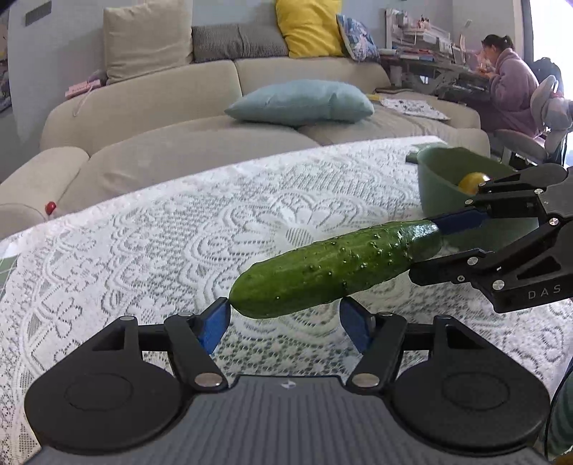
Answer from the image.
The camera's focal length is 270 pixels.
The spot at x=382, y=157 — depth? Reply in plain English. About 525 millimeters from the camera.
Between the spot at x=417, y=150 and the spot at x=285, y=65, which is nearer the lens? Reply in plain English. It's the spot at x=417, y=150.
how far away is the spot at x=395, y=117 from the camera in this shot
Reply in plain English. About 860 millimeters from the camera.
In this image, is the spot at x=384, y=151 over 800 millimeters away from the camera? nope
Estimate the true distance between the spot at x=382, y=157 and the spot at x=381, y=76. Reply in plain English. Close to 1275 millimeters.
